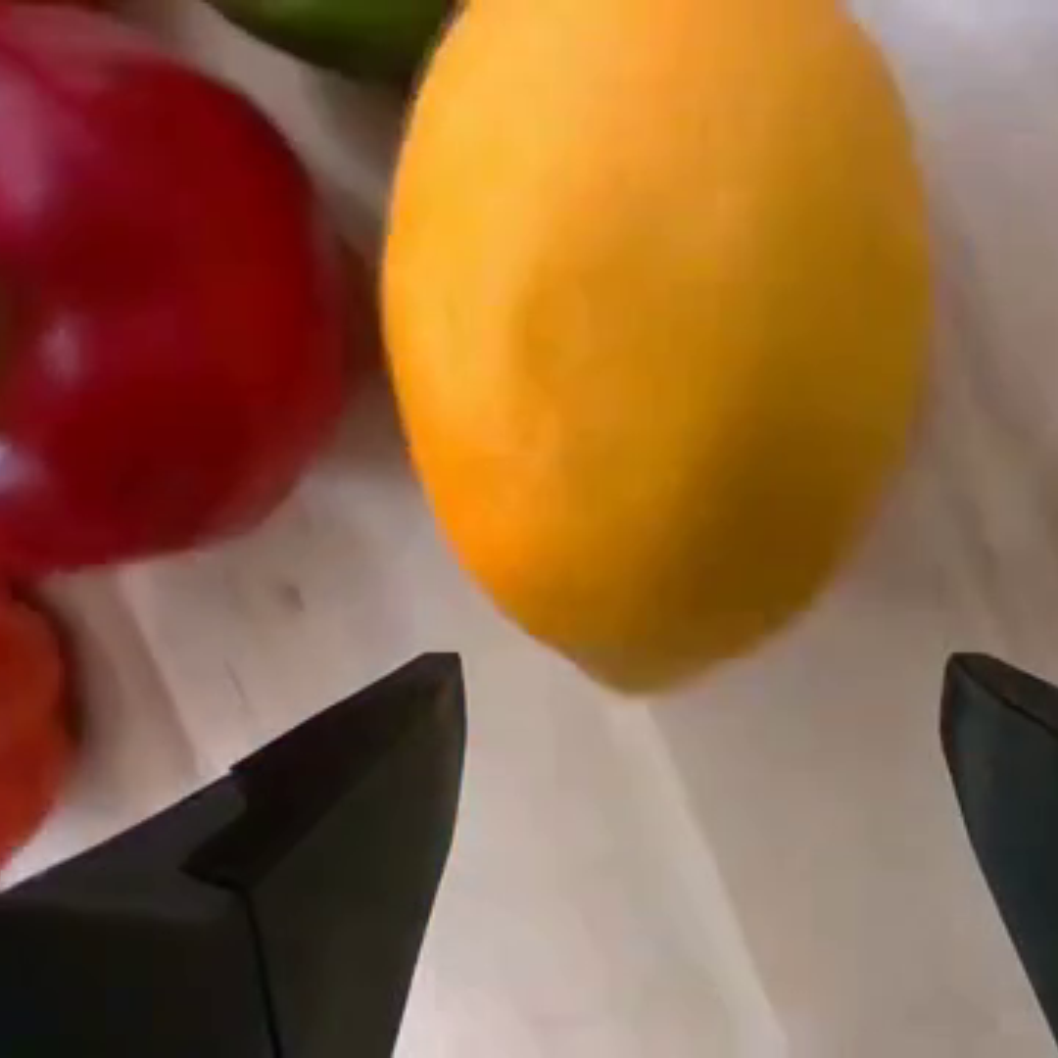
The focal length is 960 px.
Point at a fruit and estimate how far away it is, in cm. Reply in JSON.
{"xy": [659, 283], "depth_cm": 7.9}
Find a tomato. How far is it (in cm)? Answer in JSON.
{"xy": [24, 236], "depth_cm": 9.2}
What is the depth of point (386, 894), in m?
0.08
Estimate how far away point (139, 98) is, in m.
0.10
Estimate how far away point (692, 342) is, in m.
0.08
